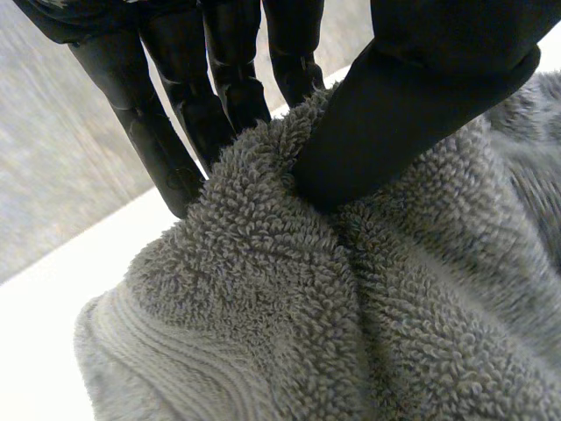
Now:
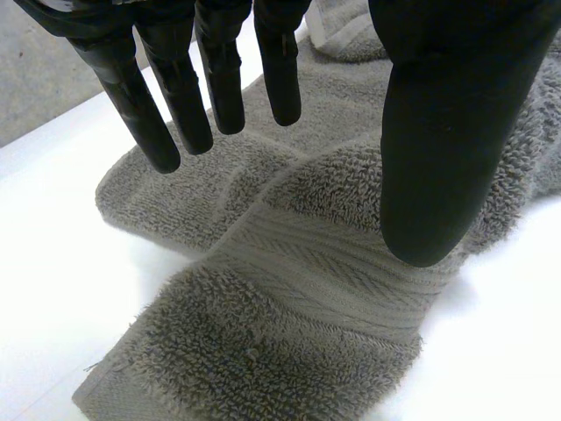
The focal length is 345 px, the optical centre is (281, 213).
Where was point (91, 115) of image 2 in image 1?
[30, 288]
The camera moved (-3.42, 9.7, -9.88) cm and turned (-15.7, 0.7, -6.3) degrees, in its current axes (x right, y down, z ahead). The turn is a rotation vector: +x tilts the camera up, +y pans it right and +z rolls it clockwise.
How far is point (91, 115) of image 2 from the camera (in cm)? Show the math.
Match in image 1: (30, 288)
Lens distortion: small
Corrected for the turn = (30, 288) rotated by (15.7, -0.7, 6.3) degrees = (25, 165)
Shift in x = 25 − 91 = -66 px
Pixels from centre = 25 − 281 = -256 px
Depth = (focal length × move right − pixels from centre × move ahead) ÷ shift = (345 × (-3.42) − (-256) × (-9.88)) ÷ (-66) = (-1179.9 − 2529.28) ÷ (-66) = -3709.18 ÷ (-66) = 56.2 cm
